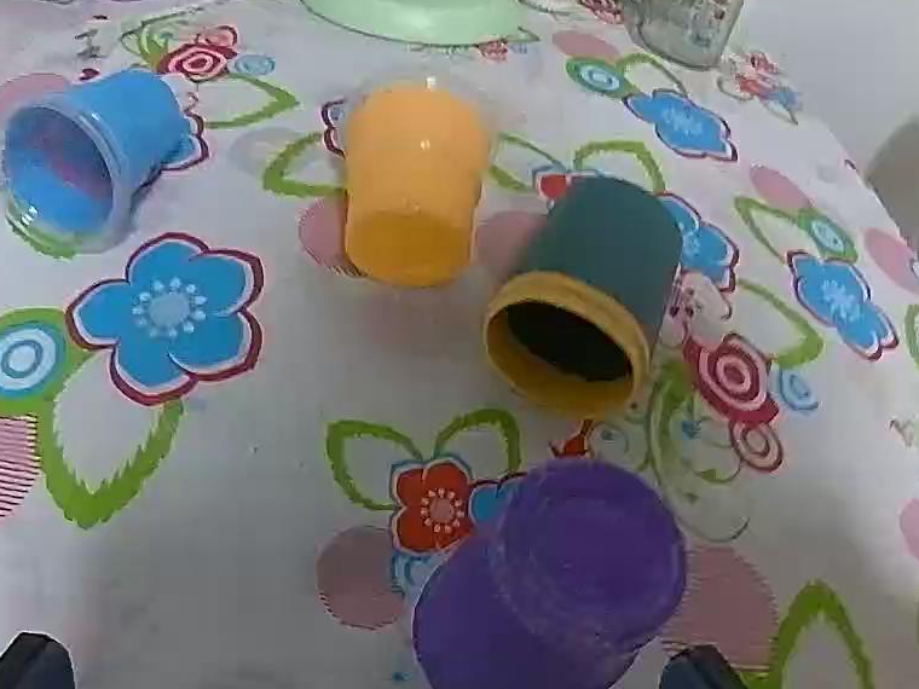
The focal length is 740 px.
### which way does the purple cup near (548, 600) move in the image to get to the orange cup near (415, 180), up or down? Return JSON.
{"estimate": "up"}

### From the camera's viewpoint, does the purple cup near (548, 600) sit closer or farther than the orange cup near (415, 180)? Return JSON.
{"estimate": "closer"}

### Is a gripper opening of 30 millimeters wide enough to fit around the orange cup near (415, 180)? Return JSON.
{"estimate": false}

